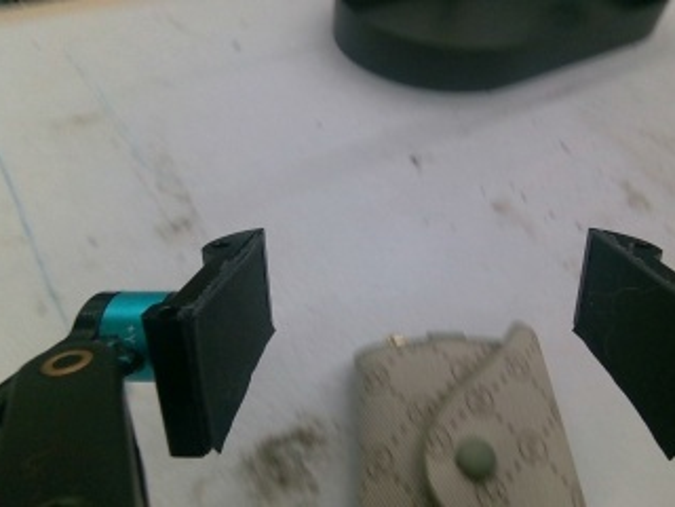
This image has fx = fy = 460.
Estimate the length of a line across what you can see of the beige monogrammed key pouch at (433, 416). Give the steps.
True size: about 6.2 cm
Endpoints: (362, 418), (558, 414)
Apparent size = sqrt((558 - 362)^2 + (418 - 414)^2) = 196 px
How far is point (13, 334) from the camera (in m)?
0.16
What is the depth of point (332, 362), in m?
0.17
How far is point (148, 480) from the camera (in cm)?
13.8
